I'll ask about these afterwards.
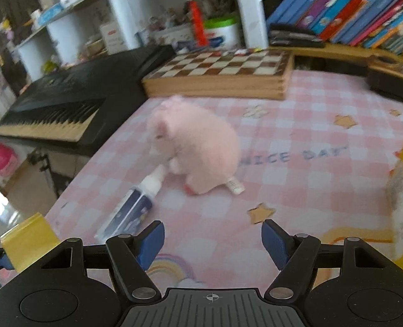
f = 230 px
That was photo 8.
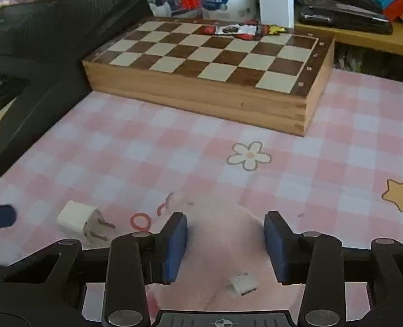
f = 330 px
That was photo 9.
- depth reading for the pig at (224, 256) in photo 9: 0.111 m
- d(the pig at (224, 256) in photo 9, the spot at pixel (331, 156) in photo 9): 0.214 m
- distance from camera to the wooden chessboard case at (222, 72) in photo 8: 0.386 m
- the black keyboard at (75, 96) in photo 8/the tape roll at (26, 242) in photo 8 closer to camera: The tape roll
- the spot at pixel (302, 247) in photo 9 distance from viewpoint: 0.095 m
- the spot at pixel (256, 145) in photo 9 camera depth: 0.314 m
